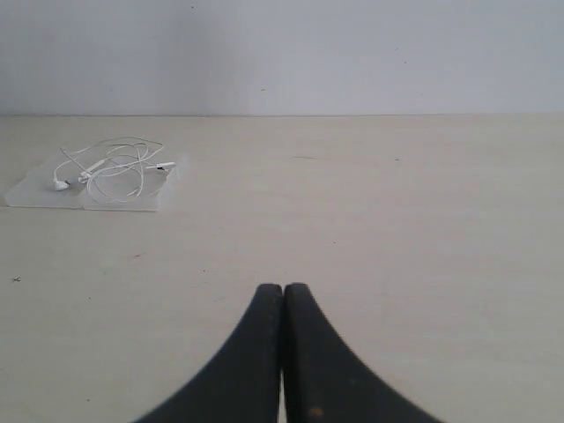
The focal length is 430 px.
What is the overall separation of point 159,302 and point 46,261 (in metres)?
0.137

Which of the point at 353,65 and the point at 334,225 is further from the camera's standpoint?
the point at 353,65

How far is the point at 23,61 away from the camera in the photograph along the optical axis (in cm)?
70.9

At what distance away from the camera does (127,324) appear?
35.8cm

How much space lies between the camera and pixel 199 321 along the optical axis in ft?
1.173

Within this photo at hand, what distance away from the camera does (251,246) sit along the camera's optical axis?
17.09 inches

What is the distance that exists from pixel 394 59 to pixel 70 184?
0.481m

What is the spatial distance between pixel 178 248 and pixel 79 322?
11.0 centimetres

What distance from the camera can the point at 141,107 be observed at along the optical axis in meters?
0.739

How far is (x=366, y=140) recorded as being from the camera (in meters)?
0.624

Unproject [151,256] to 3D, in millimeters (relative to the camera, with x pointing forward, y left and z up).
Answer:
(428, 127, -60)

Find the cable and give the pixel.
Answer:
(115, 167)

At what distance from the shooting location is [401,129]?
65.0 cm

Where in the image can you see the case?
(35, 196)

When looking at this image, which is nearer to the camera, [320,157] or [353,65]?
[320,157]

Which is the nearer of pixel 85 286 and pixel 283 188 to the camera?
pixel 85 286

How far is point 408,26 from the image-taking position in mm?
618

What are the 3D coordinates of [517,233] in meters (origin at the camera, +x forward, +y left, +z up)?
(0.436, -0.236, -0.038)

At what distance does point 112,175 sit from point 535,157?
0.543 metres
